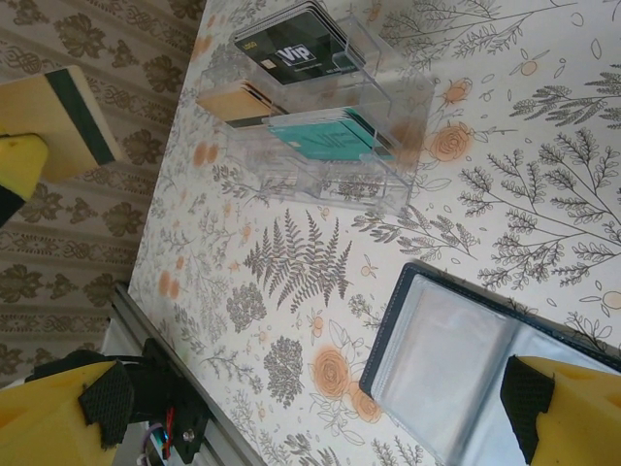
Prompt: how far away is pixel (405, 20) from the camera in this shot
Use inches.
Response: 12.6 in

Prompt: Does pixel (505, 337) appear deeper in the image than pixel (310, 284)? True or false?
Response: false

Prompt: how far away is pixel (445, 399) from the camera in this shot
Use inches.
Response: 9.1 in

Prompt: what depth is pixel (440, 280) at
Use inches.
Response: 10.0 in

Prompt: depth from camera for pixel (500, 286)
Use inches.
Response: 9.0 in

